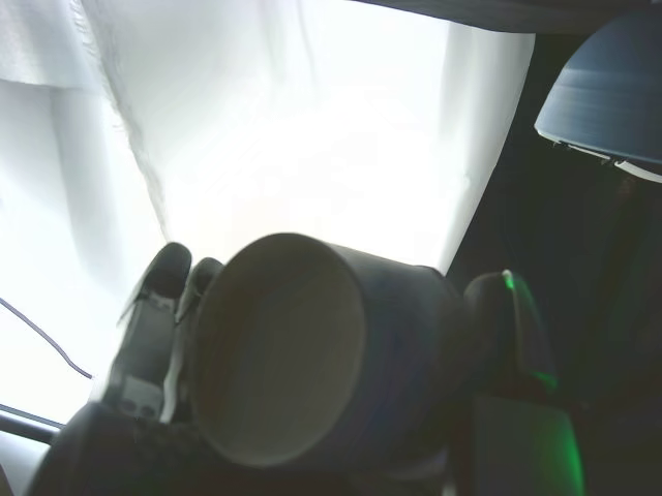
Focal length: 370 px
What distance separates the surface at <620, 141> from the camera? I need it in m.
It's roughly 0.133 metres from the lens.
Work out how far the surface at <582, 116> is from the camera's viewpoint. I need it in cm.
Approximately 14.7 centimetres.
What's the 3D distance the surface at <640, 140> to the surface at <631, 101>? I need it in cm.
I get 1.8 centimetres.
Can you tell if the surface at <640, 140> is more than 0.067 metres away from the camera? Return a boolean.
true
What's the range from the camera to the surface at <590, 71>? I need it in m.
It's roughly 0.152 metres from the lens.
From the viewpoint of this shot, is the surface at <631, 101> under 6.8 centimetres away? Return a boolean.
false
